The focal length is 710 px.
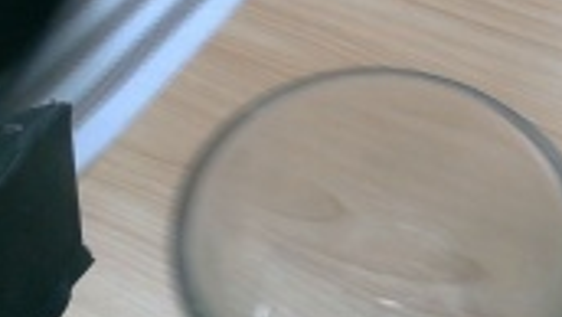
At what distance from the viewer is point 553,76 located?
26.8cm

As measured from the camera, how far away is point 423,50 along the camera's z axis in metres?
0.280

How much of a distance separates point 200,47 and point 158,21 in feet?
0.085

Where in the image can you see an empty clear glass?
(387, 243)

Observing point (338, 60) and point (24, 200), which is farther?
point (338, 60)

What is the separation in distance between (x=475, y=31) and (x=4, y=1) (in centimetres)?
19.8

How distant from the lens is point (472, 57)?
10.92 inches

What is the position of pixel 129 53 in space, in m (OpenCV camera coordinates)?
(-0.062, -0.043, 0.289)

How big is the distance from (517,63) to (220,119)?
11.8 centimetres

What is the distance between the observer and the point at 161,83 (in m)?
0.278

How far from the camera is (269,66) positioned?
28.0cm

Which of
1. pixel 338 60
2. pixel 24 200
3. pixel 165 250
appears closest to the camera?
pixel 24 200

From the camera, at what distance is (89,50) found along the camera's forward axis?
11.48 inches

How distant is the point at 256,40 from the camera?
29.0 cm

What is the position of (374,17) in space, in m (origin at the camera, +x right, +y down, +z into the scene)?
(0.039, -0.059, 0.294)

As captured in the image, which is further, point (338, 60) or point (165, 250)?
point (338, 60)

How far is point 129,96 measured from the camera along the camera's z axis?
275 millimetres

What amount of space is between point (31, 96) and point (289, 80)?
0.101 metres
